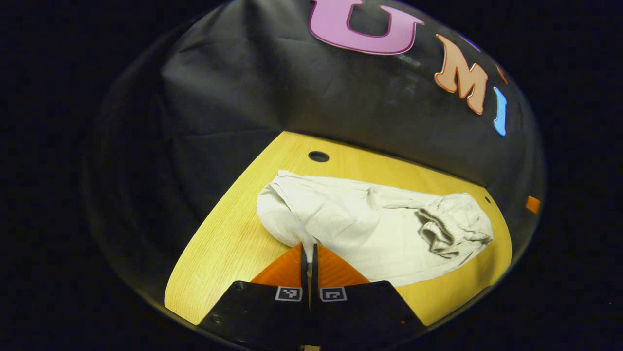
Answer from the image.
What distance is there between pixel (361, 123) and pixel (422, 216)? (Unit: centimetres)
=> 30.9 centimetres
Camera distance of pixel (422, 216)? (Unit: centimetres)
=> 21.7 centimetres
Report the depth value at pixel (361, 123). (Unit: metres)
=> 0.389 metres
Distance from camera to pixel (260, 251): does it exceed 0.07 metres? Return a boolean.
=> true
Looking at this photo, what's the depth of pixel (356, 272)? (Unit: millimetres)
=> 88 millimetres
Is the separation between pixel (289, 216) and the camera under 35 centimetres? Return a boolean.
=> true
